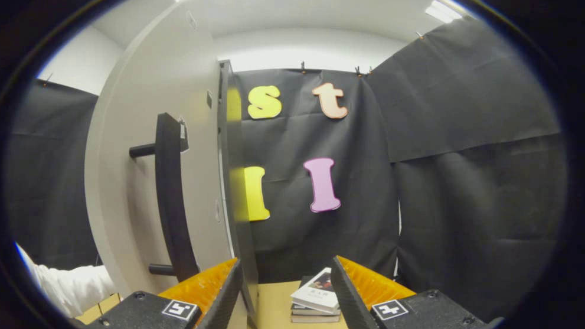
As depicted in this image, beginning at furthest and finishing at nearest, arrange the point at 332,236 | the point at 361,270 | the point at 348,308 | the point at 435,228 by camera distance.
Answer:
the point at 332,236 → the point at 435,228 → the point at 361,270 → the point at 348,308

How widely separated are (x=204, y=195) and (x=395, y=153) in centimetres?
90.4

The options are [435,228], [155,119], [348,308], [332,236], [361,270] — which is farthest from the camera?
[332,236]

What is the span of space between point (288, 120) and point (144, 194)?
95.7cm

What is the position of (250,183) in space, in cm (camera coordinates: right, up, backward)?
(-21.2, -10.6, -93.2)

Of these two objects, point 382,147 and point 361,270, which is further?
point 382,147

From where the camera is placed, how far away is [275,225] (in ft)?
2.886

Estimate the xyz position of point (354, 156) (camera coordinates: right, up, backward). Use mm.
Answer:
(318, 54, -934)

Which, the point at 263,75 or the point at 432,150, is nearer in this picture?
the point at 432,150

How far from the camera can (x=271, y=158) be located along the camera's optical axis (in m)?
0.974

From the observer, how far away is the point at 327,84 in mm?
1038

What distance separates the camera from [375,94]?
97.6 cm

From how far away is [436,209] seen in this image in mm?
636

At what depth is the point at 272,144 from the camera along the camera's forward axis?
99.2 centimetres

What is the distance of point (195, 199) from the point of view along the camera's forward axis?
247mm

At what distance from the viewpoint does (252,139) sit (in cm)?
98.0

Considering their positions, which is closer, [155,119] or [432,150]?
[155,119]

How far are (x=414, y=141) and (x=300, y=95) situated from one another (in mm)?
680

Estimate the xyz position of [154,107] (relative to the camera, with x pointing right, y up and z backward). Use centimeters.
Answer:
(-12.8, 6.7, -13.8)

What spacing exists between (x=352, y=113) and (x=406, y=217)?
0.684 m

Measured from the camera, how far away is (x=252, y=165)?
37.67 inches

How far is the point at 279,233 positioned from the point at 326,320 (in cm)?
54.2

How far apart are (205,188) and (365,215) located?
0.805 metres
